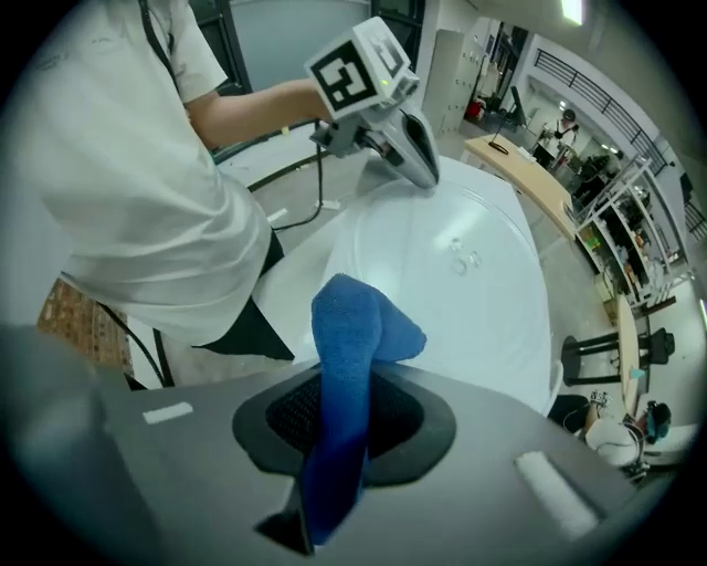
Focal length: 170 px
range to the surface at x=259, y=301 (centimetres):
41
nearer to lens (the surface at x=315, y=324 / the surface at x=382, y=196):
surface at x=315, y=324
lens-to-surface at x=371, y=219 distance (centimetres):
20
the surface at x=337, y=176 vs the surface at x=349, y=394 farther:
surface at x=337, y=176
